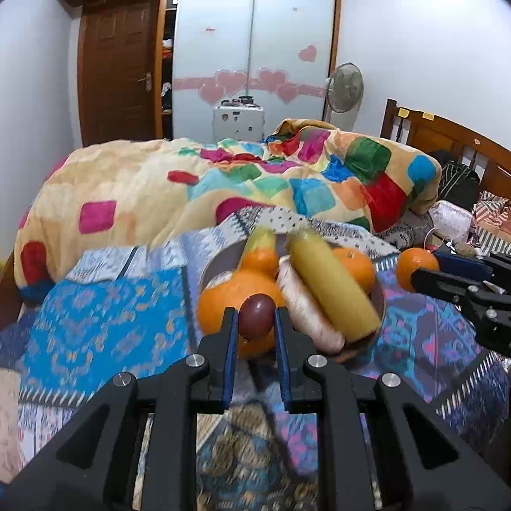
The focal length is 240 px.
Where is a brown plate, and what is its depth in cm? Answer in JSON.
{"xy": [227, 261], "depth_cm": 27.7}
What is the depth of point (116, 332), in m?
0.201
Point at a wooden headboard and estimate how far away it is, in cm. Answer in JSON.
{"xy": [434, 128], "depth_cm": 99.6}
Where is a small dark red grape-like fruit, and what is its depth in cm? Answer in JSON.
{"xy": [257, 309], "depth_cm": 11.8}
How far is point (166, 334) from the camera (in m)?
0.208
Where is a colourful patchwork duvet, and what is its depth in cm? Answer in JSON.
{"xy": [120, 192], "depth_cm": 47.5}
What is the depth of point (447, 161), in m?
0.888
